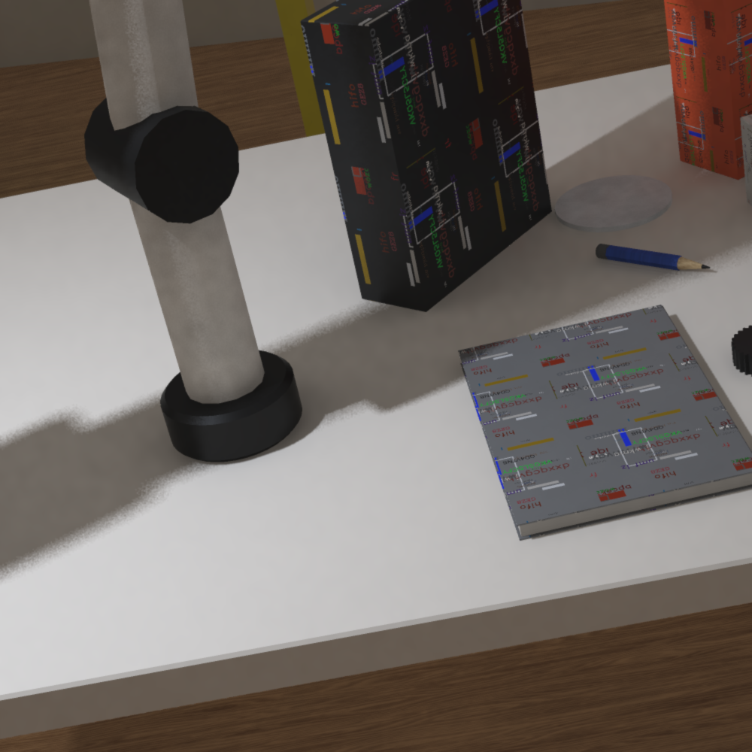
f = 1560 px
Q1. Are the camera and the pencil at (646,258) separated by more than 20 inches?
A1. yes

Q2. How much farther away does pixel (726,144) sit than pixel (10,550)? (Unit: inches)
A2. 9.3 inches

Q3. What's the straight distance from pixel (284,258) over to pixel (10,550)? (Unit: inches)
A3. 14.7 inches

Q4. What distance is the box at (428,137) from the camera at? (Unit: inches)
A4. 42.2 inches

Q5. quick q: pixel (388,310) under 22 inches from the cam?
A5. no

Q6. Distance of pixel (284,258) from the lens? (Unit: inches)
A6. 48.4 inches

